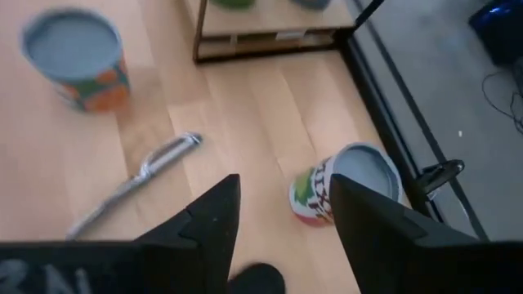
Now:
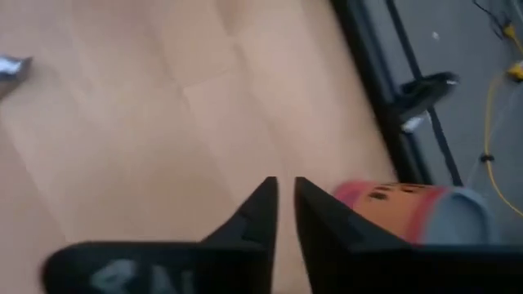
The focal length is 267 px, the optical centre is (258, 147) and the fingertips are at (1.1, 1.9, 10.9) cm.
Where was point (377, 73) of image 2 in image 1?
[404, 157]
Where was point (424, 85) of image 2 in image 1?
[440, 168]
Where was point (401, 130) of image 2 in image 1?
[427, 198]
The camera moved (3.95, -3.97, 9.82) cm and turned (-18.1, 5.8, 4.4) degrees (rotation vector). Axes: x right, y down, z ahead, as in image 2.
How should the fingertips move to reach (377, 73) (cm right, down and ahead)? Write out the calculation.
Match in image 1: (404, 157)
Lens distortion: small, but there's too little parallax to triangulate reliably
Estimated depth: about 22.4 cm
Right of the camera = (x - centre x) * depth / focal length = (377 - 258) * 22.4 / 267 = 10.0 cm
Down from the camera = (y - centre y) * depth / focal length = (73 - 147) * 22.4 / 267 = -6.2 cm
From the fingertips = (right, down, depth) - fingertips = (10.0, -6.2, 22.4) - (1.1, 1.9, 10.9) = (8.9, -8.1, 11.5) cm
Is that point where the fingertips would close? no
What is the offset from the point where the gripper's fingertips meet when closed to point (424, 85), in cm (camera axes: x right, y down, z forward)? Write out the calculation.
Match in image 1: (440, 168)
Lens distortion: small
Corrected for the turn = (440, 168) rotated by (18.1, -5.8, -4.4) degrees = (406, 71)
Shift in x = 406 - 424 = -18 px
Pixels from centre = 406 - 258 = 148 px
Depth = (focal length * move right - pixels from centre * move ahead) / shift = (267 * 3.95 - 148 * 9.82) / (-18) = (1054.65 - 1453.36) / (-18) = -398.71 / (-18) = 22.2 cm
Right of the camera: about 14.0 cm
Down from the camera: about -5.3 cm
From the fingertips = (right, down, depth) - fingertips = (14.0, -5.3, 22.2) - (1.1, 1.9, 10.9) = (12.9, -7.2, 11.3) cm
Is that point where the fingertips would close? no
